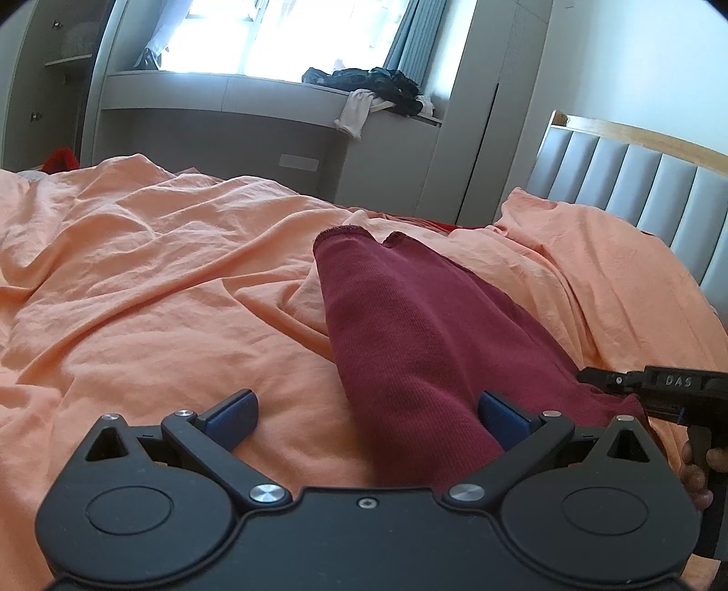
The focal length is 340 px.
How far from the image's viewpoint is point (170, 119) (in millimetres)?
1584

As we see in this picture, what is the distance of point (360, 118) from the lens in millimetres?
1449

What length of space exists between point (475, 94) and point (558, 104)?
19.68 inches

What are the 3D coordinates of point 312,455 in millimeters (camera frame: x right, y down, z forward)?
(-23, 58, 128)

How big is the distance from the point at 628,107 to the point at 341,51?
1815 mm

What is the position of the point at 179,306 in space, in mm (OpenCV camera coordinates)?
(-144, -5, 229)

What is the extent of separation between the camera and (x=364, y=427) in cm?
13.5

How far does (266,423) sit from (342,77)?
1829mm

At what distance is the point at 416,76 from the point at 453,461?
2.37 meters

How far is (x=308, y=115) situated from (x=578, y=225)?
136.2cm

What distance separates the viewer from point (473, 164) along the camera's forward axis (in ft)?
5.90

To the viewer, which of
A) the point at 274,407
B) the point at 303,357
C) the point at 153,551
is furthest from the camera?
the point at 303,357

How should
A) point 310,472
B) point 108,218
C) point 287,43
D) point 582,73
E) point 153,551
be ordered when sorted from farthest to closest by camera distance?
point 287,43, point 582,73, point 108,218, point 310,472, point 153,551

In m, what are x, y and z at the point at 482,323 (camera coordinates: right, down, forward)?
(0.070, 0.006, 0.205)

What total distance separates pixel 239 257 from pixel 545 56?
232.0cm

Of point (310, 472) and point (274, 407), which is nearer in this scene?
point (310, 472)

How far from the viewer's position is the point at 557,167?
1.22m

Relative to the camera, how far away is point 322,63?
6.011 ft

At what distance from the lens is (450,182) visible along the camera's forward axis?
181.7 cm

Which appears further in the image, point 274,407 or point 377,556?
point 274,407

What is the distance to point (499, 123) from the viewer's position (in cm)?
169.6

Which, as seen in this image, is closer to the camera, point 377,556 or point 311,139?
point 377,556

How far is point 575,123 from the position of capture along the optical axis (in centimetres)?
117.0
